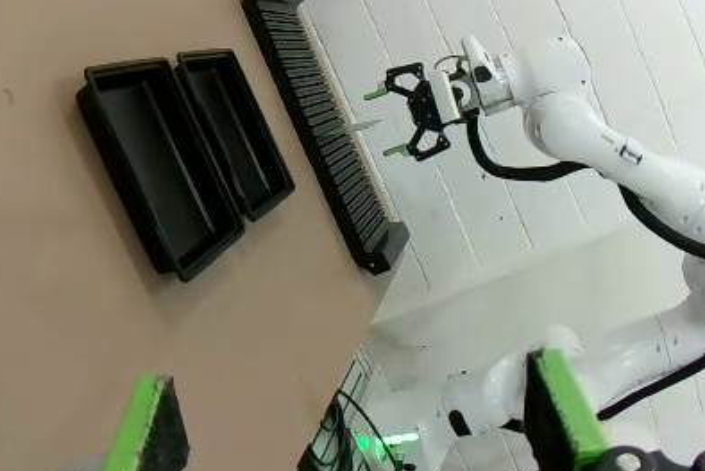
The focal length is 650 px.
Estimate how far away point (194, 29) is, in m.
0.744
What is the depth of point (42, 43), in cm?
47.2
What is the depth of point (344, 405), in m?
1.023
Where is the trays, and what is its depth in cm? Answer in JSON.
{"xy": [170, 169], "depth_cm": 58.7}
